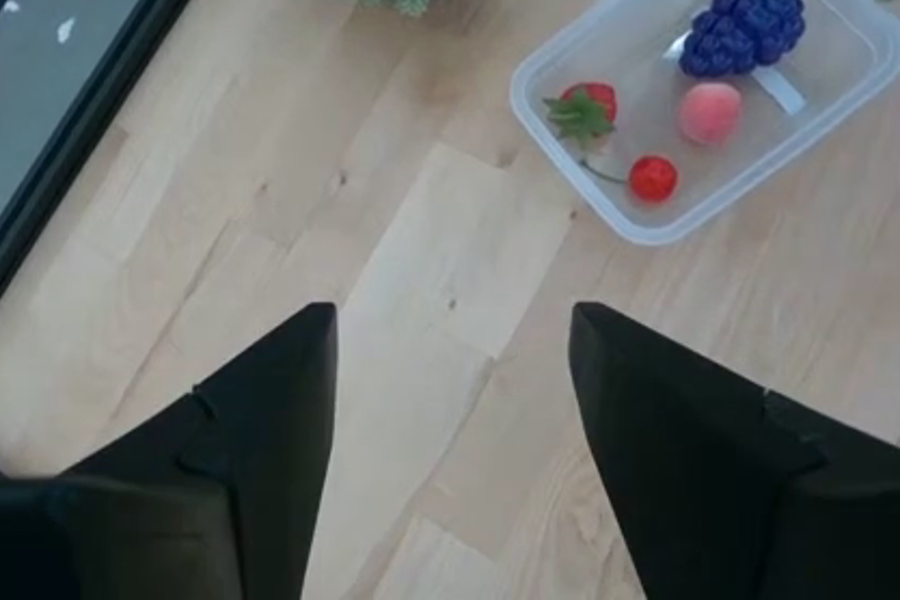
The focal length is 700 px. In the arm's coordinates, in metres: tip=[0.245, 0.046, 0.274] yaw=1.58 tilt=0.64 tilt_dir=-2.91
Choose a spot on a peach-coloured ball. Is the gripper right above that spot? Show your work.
Peach-coloured ball: at (708, 111)
Spot straight below the gripper: (501, 393)
Offset right in the picture ≈ 0.115 m
Offset up in the picture ≈ 0.142 m
Picture right, in the arm's axes = (cos(yaw), sin(yaw)) = (cos(1.58), sin(1.58)) = (-0.009, 1.000)
Picture up, in the arm's axes = (-sin(yaw), cos(yaw)) = (-1.000, -0.009)
Move = offset right · picture right + offset up · picture up = 0.115 · (-0.009, 1.000) + 0.142 · (-1.000, -0.009) = (-0.143, 0.114) m
New position = tip + move = (0.245, 0.046) + (-0.143, 0.114) = (0.102, 0.160) m
Length of the move = √((-0.143)² + 0.114²) = 0.183 m
Lined up (within 0.02 m)? 0.183 ≥ 0.02, so no
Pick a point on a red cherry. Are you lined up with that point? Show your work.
Red cherry: at (652, 171)
Spot straight below the gripper: (501, 393)
Offset right in the picture ≈ 0.085 m
Offset up in the picture ≈ 0.113 m
Picture right, in the arm's axes = (cos(yaw), sin(yaw)) = (cos(1.58), sin(1.58)) = (-0.009, 1.000)
Picture up, in the arm's axes = (-sin(yaw), cos(yaw)) = (-1.000, -0.009)
Move = offset right · picture right + offset up · picture up = 0.085 · (-0.009, 1.000) + 0.113 · (-1.000, -0.009) = (-0.114, 0.084) m
New position = tip + move = (0.245, 0.046) + (-0.114, 0.084) = (0.131, 0.130) m
Length of the move = √((-0.114)² + 0.084²) = 0.142 m
Lined up (within 0.02 m)? 0.142 ≥ 0.02, so no
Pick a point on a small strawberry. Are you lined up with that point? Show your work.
Small strawberry: at (585, 106)
Spot straight below the gripper: (501, 393)
Offset right in the picture ≈ 0.052 m
Offset up in the picture ≈ 0.150 m
Picture right, in the arm's axes = (cos(yaw), sin(yaw)) = (cos(1.58), sin(1.58)) = (-0.009, 1.000)
Picture up, in the arm's axes = (-sin(yaw), cos(yaw)) = (-1.000, -0.009)
Move = offset right · picture right + offset up · picture up = 0.052 · (-0.009, 1.000) + 0.150 · (-1.000, -0.009) = (-0.150, 0.051) m
New position = tip + move = (0.245, 0.046) + (-0.150, 0.051) = (0.095, 0.097) m
Length of the move = √((-0.150)² + 0.051²) = 0.158 m
Lined up (within 0.02 m)? 0.158 ≥ 0.02, so no
